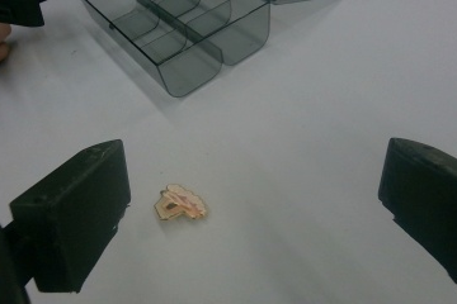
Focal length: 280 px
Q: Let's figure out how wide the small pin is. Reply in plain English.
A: The width of the small pin is 3.2 centimeters.
